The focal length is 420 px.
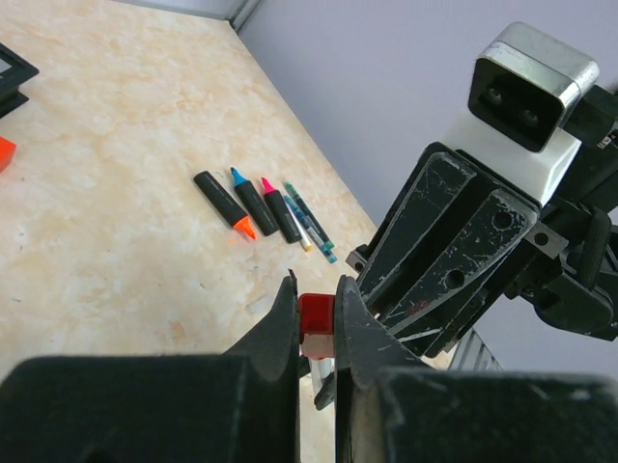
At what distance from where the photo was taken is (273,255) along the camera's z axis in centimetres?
52.0

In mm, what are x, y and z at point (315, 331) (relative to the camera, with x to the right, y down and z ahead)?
(2, 30, 125)

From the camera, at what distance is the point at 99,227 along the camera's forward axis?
1.267ft

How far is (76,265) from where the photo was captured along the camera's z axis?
0.354 metres

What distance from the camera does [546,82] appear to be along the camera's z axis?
0.155m

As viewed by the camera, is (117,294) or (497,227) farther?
(117,294)

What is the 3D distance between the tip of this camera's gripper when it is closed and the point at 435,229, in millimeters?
73

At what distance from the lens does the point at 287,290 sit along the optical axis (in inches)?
4.96

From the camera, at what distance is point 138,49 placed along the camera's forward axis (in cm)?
55.3

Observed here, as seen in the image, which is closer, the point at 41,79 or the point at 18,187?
the point at 18,187

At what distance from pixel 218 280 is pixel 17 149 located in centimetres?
21.6

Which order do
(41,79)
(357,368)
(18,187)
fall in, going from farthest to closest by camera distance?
(41,79), (18,187), (357,368)

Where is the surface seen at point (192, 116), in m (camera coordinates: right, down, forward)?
(-0.153, -0.152, 0.554)

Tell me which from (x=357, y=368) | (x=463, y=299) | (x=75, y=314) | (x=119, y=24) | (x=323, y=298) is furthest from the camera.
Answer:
(x=119, y=24)

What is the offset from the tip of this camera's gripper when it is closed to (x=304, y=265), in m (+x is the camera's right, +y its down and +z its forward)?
(-0.010, 0.025, 0.398)

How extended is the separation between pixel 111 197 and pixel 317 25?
0.510m

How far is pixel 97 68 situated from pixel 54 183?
0.183 m

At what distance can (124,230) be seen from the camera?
40.0 cm

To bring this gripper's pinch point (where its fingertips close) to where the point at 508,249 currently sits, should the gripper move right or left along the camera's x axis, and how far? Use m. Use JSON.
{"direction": "right", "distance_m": 0.082}

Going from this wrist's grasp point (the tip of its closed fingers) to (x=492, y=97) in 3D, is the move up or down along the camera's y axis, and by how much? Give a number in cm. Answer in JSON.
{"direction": "up", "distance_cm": 7.7}

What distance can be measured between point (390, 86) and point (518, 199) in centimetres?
57.0

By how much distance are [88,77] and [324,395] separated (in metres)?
0.457

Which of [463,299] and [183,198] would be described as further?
[183,198]

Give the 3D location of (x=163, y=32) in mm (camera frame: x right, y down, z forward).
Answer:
(-211, -289, 608)

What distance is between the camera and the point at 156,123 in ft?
1.650

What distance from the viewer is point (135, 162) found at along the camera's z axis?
45.2 cm

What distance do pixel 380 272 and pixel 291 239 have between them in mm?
359
